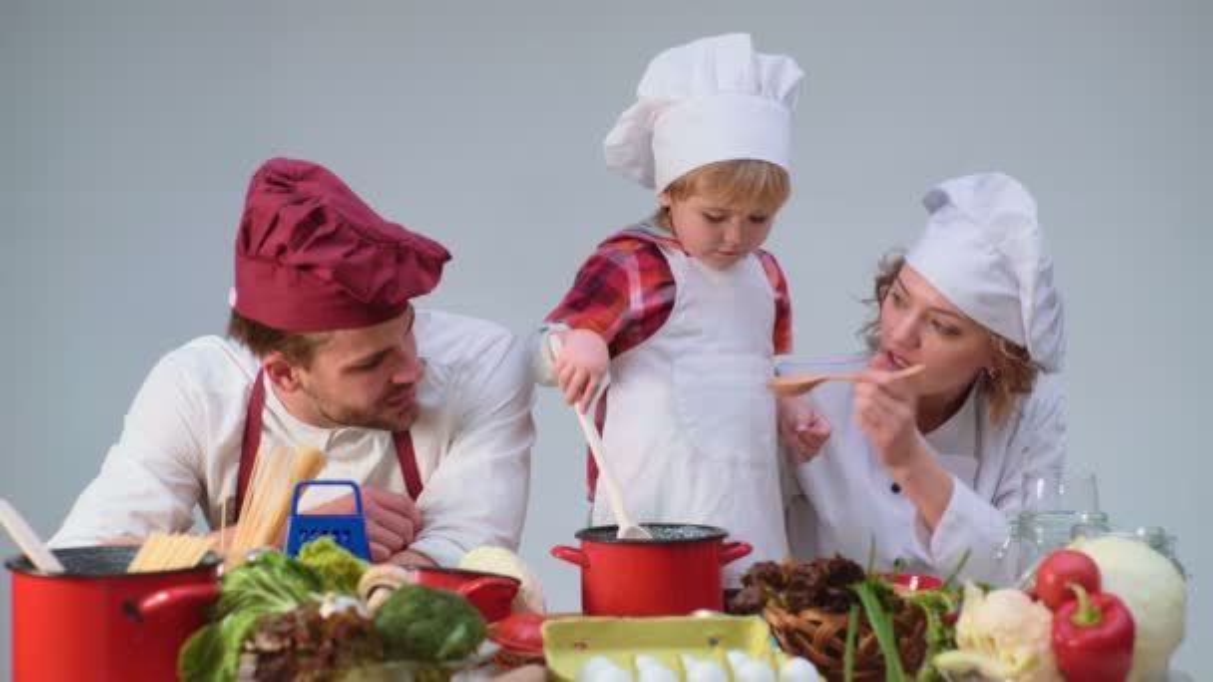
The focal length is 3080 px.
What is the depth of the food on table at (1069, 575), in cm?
331.8
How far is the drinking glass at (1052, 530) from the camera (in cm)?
367.5
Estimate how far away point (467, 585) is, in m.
3.46
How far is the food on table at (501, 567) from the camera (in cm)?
364.8
